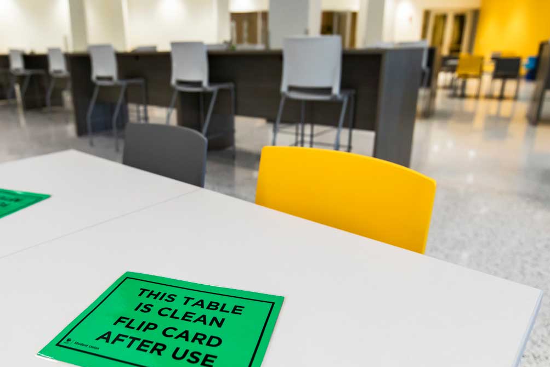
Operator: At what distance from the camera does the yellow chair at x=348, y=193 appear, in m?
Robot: I'd estimate 1.304 m.
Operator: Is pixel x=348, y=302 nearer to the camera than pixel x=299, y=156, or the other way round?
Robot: Closer: pixel x=348, y=302
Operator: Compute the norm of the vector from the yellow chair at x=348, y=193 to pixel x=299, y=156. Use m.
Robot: Around 0.155 m.
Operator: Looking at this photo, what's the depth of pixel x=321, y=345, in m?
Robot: Close to 0.845 m.
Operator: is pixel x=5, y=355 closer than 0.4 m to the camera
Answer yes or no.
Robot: No
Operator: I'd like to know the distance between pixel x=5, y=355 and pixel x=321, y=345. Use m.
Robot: 0.471 m
